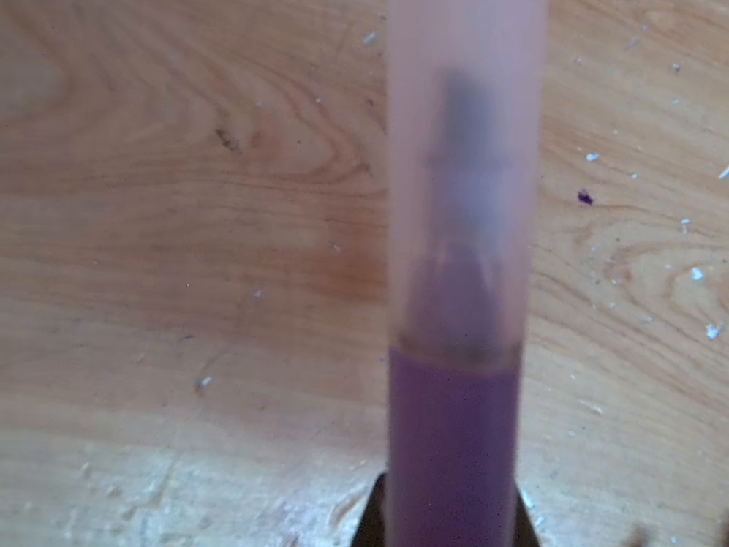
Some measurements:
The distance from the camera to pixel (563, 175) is thirteen centimetres.
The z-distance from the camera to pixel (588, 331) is fourteen centimetres.
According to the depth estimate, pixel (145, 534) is fourteen centimetres from the camera.
